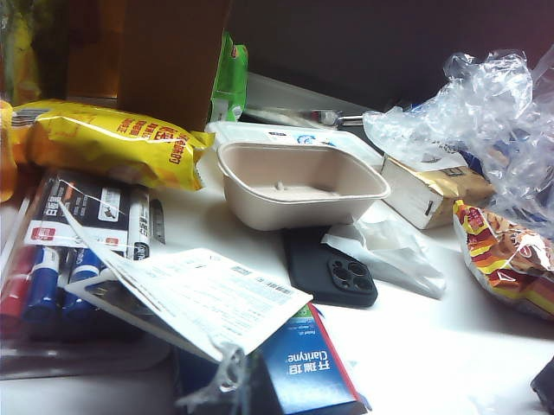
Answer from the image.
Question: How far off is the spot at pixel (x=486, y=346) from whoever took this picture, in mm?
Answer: 350 millimetres.

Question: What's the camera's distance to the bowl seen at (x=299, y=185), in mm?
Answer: 478 millimetres.

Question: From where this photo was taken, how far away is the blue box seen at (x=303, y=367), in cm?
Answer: 24.0 centimetres.

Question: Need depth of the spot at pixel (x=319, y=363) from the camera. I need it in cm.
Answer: 24.6 centimetres.

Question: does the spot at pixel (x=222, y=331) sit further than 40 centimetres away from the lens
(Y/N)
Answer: N.

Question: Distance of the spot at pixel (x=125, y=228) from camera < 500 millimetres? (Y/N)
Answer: Y.

